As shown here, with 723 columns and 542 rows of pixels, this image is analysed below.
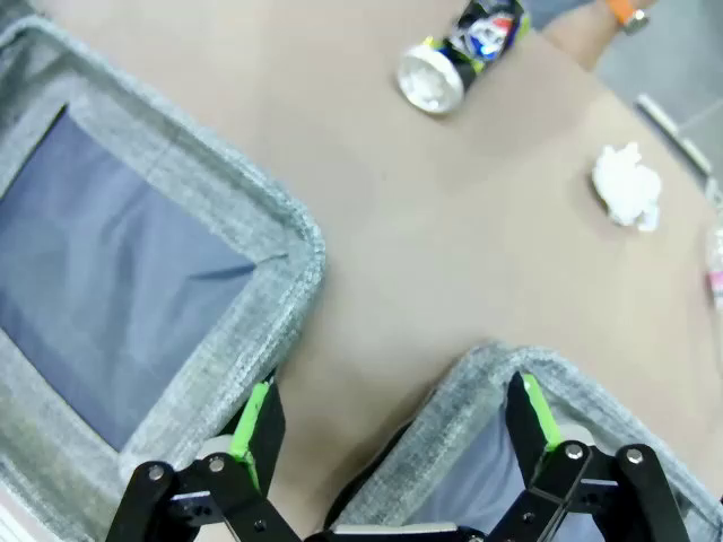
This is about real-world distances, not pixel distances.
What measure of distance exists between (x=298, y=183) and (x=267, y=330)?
0.390 ft

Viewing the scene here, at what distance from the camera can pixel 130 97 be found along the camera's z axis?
8.07 inches

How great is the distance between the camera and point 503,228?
0.876 feet

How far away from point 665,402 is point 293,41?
411 millimetres

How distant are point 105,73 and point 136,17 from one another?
146 millimetres

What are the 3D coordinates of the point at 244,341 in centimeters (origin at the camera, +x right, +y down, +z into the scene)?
(-6.4, 3.4, 22.8)

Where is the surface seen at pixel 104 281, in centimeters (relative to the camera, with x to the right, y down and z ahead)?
(-16.3, 0.0, 23.3)

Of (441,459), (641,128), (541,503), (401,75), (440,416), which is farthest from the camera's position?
(641,128)

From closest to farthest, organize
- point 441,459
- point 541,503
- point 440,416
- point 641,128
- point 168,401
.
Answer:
point 541,503 < point 441,459 < point 440,416 < point 168,401 < point 641,128

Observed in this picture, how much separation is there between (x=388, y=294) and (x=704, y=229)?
31.4 centimetres

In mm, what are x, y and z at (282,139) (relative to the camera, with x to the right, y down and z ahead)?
(-50, -94, 260)

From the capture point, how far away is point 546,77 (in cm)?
28.8

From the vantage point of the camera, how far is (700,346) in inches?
10.83

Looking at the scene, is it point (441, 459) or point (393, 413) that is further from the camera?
point (393, 413)

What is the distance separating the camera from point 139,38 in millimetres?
261

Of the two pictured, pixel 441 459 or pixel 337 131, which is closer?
pixel 441 459

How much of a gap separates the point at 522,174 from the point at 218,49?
0.242m

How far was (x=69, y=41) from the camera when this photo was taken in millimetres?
170

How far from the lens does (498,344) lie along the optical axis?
0.832 feet

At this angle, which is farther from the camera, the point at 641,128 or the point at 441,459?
the point at 641,128

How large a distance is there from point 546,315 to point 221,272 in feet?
0.697

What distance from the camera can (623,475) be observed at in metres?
0.081

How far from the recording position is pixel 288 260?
23.1 centimetres
